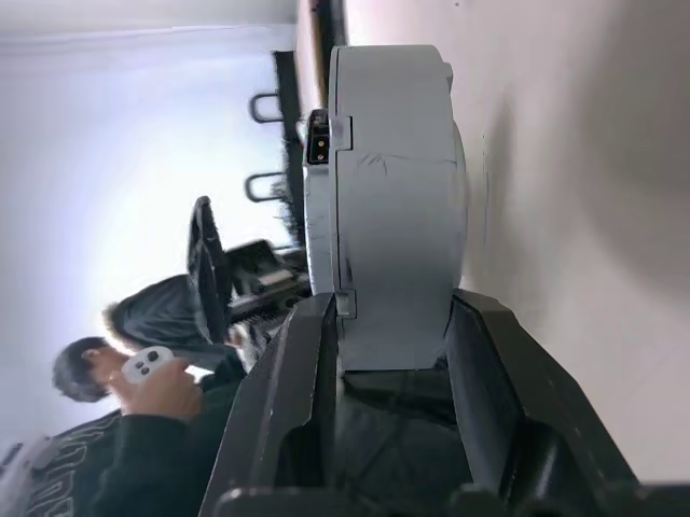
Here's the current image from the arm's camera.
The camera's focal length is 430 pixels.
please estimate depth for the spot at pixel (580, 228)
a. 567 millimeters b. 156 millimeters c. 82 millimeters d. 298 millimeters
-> b
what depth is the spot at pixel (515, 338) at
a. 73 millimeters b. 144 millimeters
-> a
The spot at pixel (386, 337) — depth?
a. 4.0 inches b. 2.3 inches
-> a
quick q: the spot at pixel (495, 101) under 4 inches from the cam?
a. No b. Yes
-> a
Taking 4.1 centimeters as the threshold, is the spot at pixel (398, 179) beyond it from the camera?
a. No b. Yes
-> b
